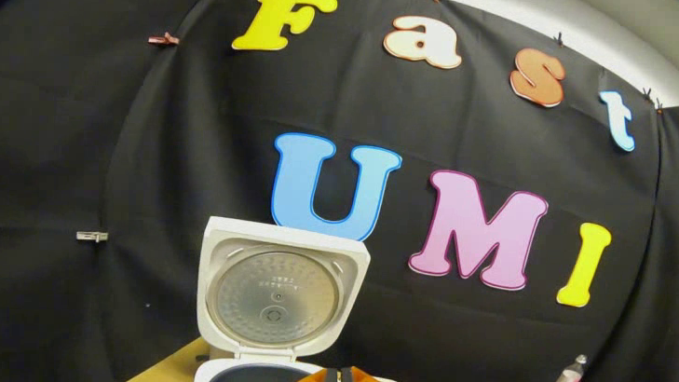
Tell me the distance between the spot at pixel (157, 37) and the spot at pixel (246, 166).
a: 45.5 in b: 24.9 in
b
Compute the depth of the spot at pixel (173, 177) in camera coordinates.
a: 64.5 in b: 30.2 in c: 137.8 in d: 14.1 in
b
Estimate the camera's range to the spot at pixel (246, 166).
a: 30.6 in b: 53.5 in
a
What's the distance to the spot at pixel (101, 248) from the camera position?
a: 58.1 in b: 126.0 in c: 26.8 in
c
